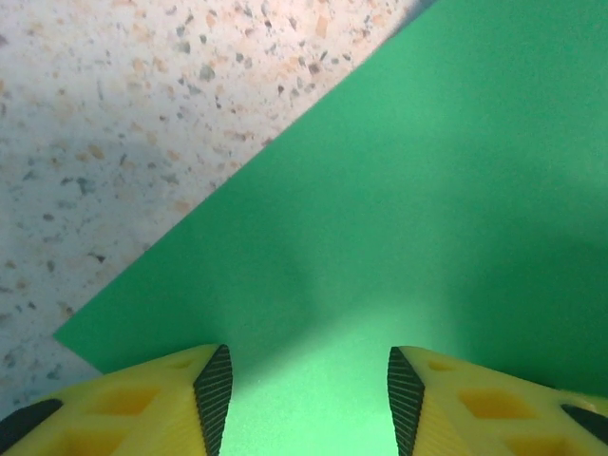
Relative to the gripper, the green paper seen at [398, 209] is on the right.
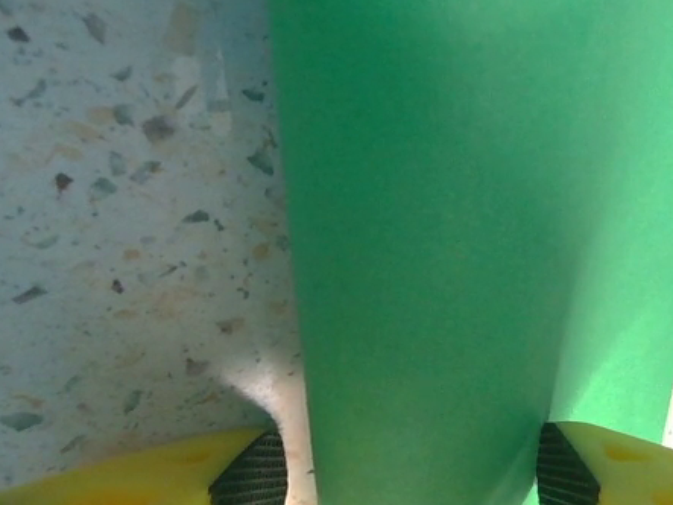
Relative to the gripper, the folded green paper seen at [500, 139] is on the right.
